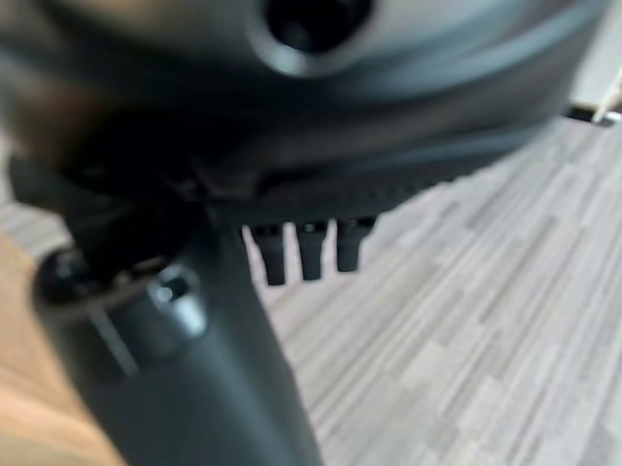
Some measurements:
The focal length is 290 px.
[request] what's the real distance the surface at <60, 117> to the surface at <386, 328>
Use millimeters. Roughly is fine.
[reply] ~578 millimeters
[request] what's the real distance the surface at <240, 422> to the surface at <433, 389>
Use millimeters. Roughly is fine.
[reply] ~522 millimeters
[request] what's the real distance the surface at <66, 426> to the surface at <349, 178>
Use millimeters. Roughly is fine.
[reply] ~399 millimeters
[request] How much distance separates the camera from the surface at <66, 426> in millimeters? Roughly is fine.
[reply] ~294 millimeters
